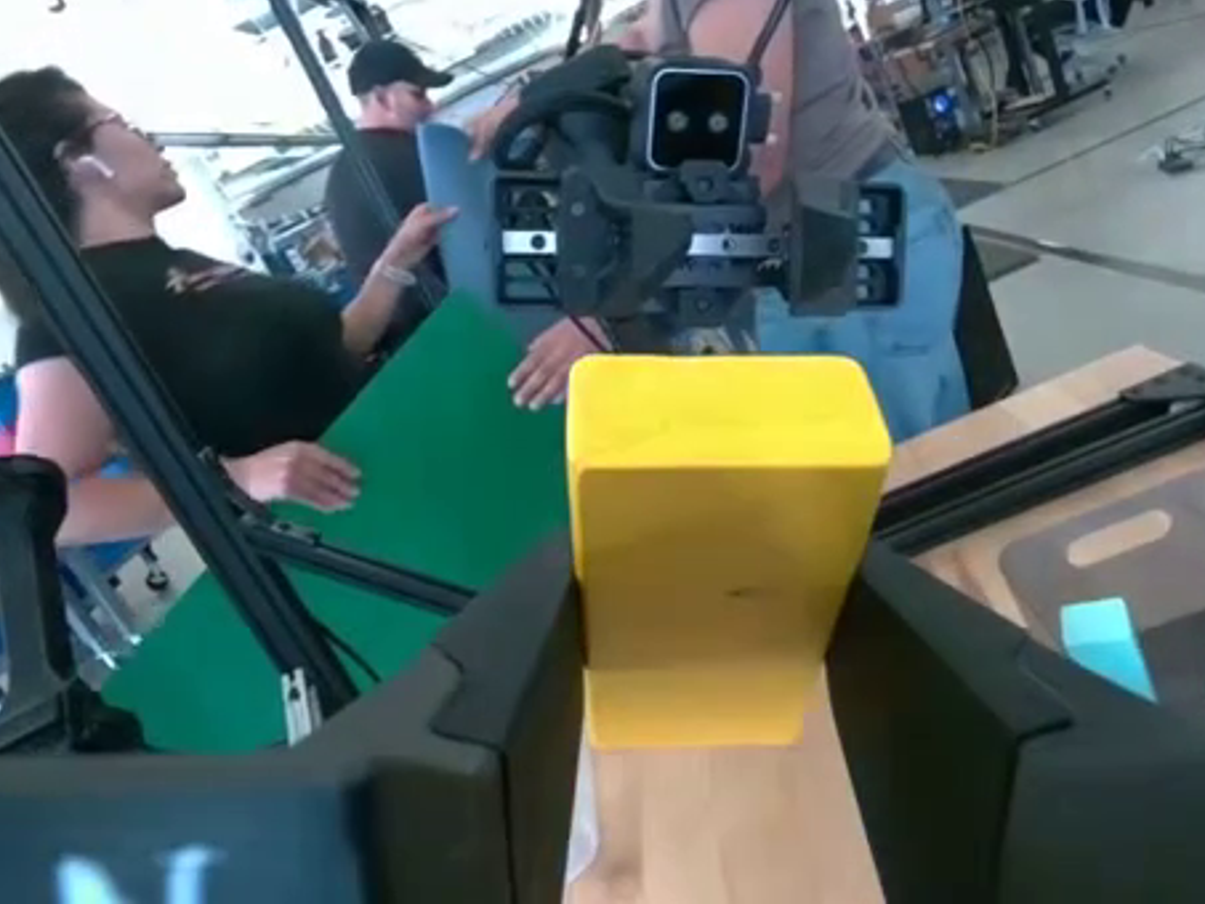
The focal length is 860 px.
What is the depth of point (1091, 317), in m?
2.854
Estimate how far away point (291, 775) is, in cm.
3.4
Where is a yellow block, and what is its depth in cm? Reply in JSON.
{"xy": [730, 450], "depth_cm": 7.7}
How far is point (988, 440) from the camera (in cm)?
73.6
